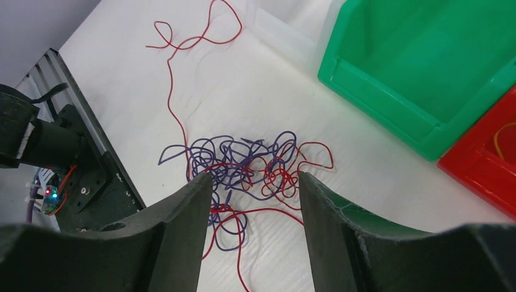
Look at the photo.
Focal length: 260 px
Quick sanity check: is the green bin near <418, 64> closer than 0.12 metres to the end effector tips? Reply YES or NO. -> NO
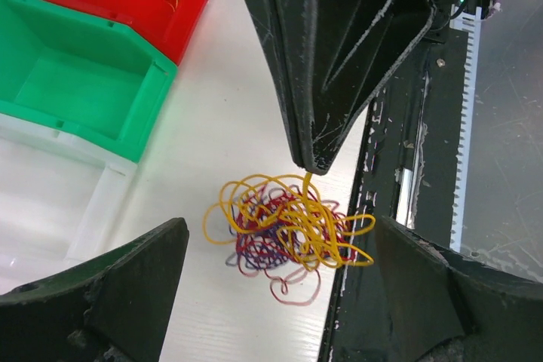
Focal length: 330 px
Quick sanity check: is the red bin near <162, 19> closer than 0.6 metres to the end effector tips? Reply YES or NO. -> YES
